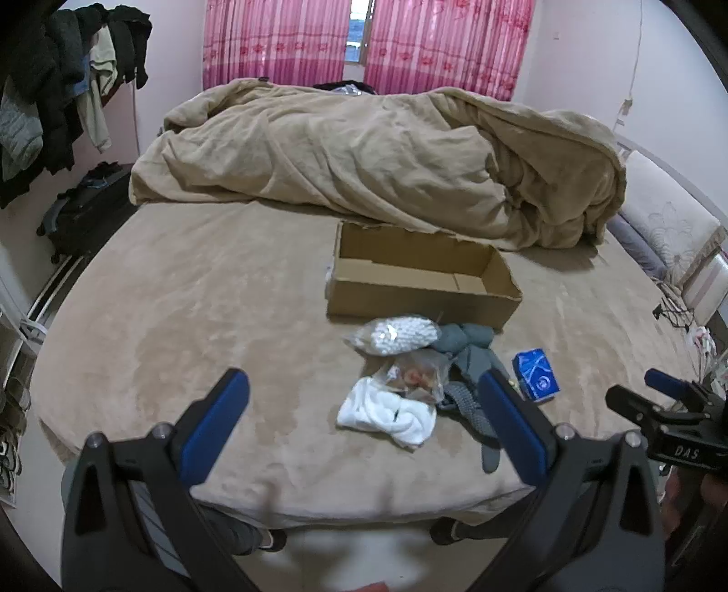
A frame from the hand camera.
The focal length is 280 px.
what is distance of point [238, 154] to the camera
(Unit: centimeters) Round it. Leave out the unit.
46
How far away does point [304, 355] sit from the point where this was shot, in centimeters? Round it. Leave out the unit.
31
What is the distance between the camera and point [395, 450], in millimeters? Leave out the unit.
251
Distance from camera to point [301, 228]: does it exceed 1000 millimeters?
No
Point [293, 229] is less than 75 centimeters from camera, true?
Yes
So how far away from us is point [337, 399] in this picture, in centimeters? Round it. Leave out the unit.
28
